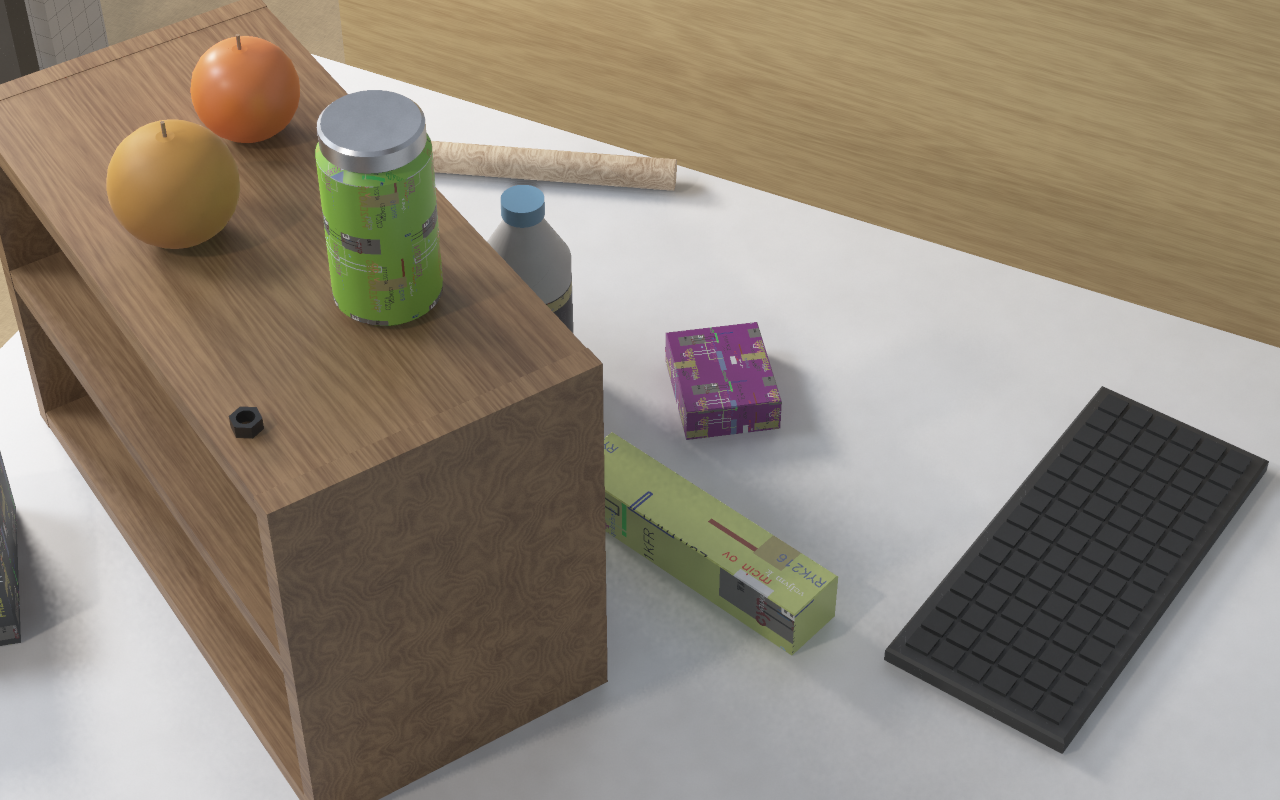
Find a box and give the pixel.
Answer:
(722, 381)

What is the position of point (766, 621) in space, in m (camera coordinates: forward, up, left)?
(1.505, -0.144, -0.082)

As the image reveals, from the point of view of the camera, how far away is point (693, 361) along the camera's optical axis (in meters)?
1.664

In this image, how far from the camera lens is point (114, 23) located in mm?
3416

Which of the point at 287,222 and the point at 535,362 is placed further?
the point at 287,222

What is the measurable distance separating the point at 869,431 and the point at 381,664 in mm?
459

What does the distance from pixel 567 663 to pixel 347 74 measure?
0.699 meters

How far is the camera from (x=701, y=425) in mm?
1639

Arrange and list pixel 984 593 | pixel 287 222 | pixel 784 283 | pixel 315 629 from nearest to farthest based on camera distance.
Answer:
pixel 315 629
pixel 287 222
pixel 984 593
pixel 784 283

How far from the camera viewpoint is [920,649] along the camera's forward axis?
4.885ft

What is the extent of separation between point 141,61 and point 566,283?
32.2 cm

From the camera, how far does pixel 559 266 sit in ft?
5.213

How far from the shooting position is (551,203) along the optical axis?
1835 millimetres

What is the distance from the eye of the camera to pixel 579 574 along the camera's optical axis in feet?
4.602

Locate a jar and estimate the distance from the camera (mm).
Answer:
(379, 207), 1248 mm

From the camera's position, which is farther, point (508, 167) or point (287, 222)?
point (508, 167)

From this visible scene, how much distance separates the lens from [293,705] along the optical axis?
4.379 ft

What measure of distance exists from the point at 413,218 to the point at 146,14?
2.301 meters

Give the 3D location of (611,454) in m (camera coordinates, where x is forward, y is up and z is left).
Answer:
(1.580, -0.037, 0.019)
